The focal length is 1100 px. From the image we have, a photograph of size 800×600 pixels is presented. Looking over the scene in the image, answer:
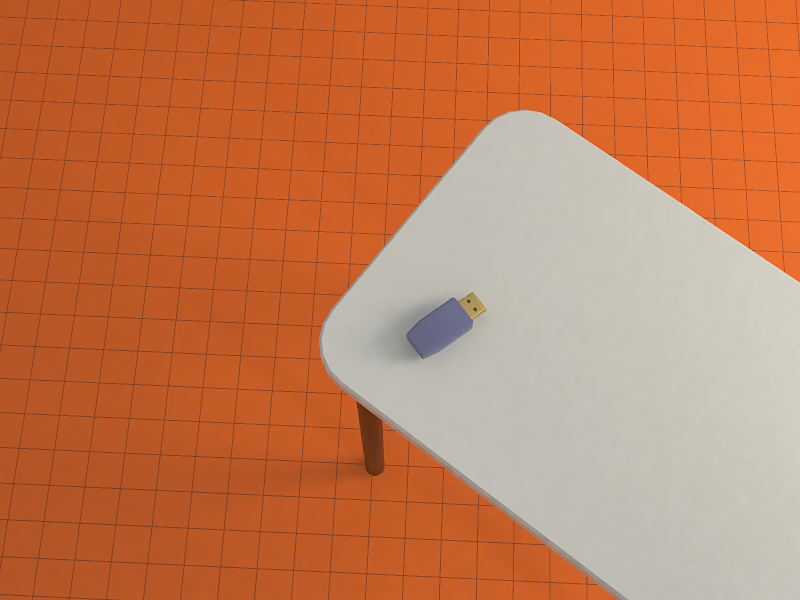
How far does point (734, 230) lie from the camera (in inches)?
24.41

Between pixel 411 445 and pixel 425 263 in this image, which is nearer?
pixel 425 263

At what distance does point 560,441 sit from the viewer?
0.369 m

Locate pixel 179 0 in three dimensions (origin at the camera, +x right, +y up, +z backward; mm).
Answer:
(-133, 181, -667)

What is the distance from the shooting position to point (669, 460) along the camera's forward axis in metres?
0.367

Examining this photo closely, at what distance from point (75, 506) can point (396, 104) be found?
0.286m

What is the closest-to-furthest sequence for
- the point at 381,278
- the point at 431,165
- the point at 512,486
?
the point at 512,486
the point at 381,278
the point at 431,165

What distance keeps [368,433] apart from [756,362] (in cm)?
17.0

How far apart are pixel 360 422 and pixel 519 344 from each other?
0.108 metres

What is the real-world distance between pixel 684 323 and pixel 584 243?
0.146 ft

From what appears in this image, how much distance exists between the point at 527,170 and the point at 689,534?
0.456 feet

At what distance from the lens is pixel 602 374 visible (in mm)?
376

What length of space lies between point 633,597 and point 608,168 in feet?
0.496

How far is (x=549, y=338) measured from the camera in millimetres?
380

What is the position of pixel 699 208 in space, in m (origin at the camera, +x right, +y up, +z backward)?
(0.170, 0.052, -0.624)

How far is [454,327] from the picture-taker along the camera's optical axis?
374 millimetres

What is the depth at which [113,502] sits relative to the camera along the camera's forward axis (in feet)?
1.868

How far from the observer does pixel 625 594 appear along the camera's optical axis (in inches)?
13.89

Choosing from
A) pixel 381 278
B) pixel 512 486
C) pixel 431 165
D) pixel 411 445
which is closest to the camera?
pixel 512 486

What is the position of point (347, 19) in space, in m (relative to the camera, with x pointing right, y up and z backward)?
(-0.032, 0.169, -0.663)

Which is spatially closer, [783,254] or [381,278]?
[381,278]

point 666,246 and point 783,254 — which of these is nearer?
point 666,246

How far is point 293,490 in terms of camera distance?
22.51 inches
